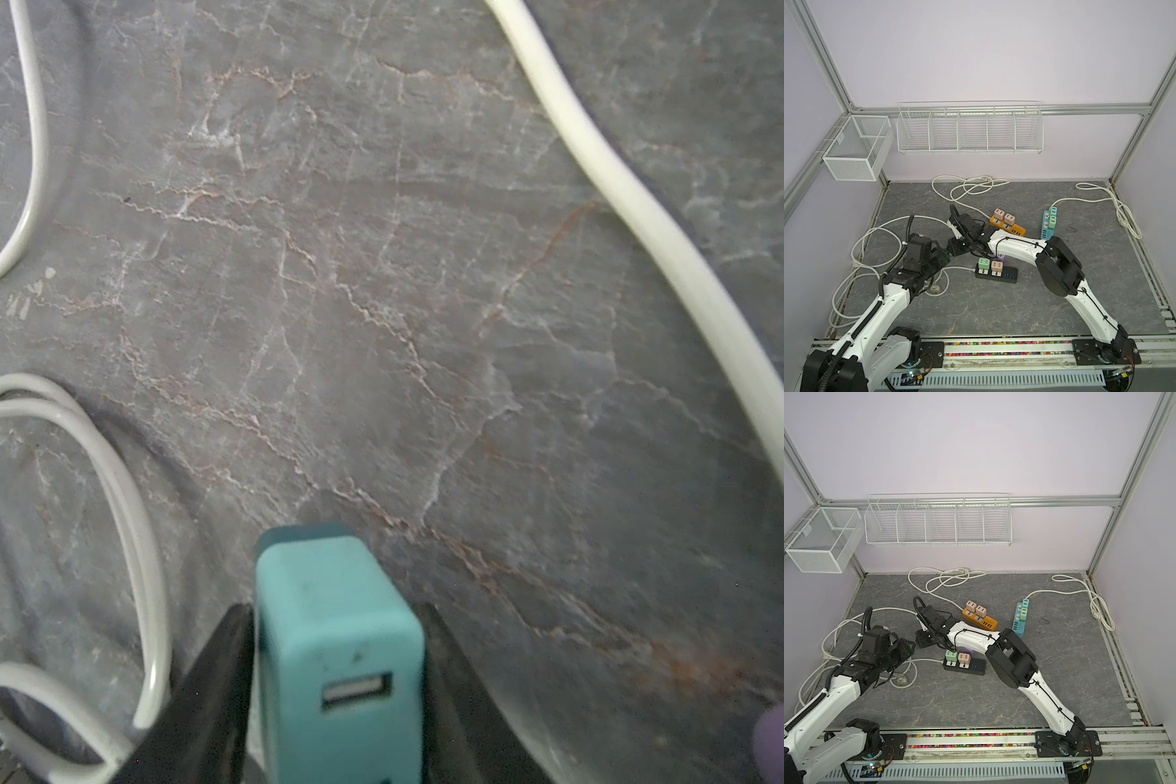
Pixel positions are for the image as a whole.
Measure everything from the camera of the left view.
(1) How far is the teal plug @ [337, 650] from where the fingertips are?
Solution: 2.7 centimetres away.
